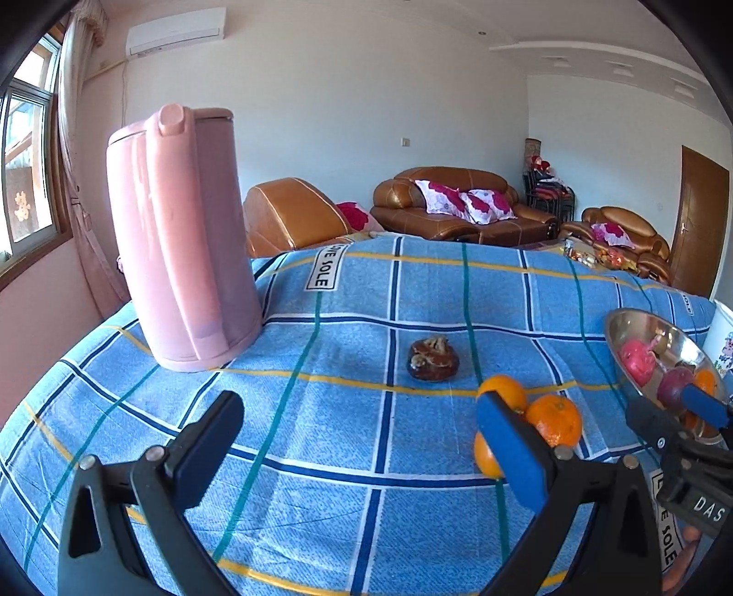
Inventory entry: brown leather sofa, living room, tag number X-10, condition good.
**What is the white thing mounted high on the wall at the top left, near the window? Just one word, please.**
Airconditioner

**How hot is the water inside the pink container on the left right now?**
I can't tell from the photo whether there's water in it or how hot it would be.

**Where along the depth axis is the tall pink kettle at x=181, y=239, counting from the camera? Answer in a sentence.**
Relative to the camera, the tall pink kettle at x=181, y=239 sits at a depth of 0.4 feet.

**Is the camera more than 2 feet away from the dark brown fruit at x=433, y=359?**
Nope

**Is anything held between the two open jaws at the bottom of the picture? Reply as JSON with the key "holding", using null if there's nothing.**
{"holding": null}

**Compare the depth of pixel x=510, y=95 and pixel x=189, y=517. Which is farther? Answer in a sentence.**
As for pixel x=510, y=95 and pixel x=189, y=517, the farther away is pixel x=510, y=95.

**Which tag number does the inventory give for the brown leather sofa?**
The inventory gives the sofa's tag number as X-10.

